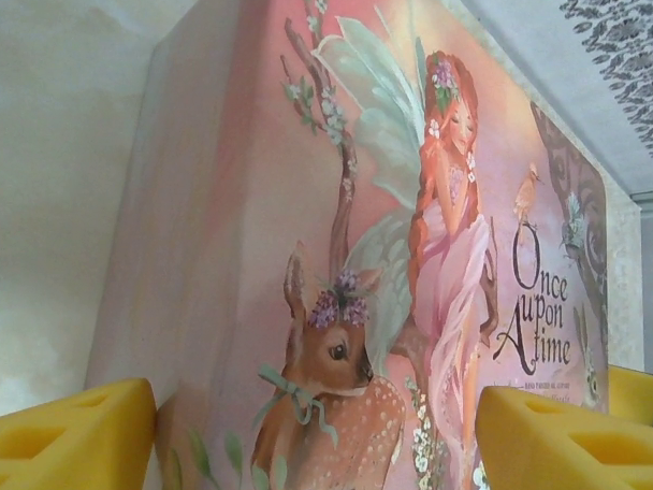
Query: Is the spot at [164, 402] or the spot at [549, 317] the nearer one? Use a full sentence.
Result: The nearer to the camera, of the spot at [164, 402] and the spot at [549, 317], is the spot at [164, 402].
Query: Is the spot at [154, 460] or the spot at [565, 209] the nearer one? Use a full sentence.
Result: The nearer to the camera, of the spot at [154, 460] and the spot at [565, 209], is the spot at [154, 460].
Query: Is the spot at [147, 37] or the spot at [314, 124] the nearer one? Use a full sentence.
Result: The nearer to the camera, of the spot at [147, 37] and the spot at [314, 124], is the spot at [314, 124].
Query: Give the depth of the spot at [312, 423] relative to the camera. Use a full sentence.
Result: In camera coordinates, the spot at [312, 423] has a depth of 3.5 inches.
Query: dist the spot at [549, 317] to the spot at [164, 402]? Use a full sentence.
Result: The vector from the spot at [549, 317] to the spot at [164, 402] has a length of 6.1 inches.
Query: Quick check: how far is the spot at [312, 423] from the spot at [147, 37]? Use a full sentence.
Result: The direct distance between the spot at [312, 423] and the spot at [147, 37] works out to 5.9 inches.
